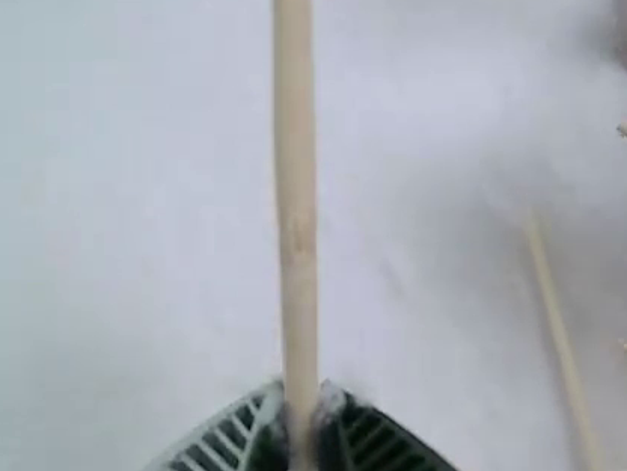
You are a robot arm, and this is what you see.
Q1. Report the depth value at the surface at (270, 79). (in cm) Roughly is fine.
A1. 30 cm

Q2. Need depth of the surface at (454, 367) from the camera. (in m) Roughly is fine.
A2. 0.26 m

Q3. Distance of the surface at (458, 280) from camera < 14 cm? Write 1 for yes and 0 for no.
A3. 0

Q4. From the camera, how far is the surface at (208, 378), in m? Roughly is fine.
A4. 0.28 m

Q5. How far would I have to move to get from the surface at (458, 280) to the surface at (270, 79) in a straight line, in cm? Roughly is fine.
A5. 12 cm

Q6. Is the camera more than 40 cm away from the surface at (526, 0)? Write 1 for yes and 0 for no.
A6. 0

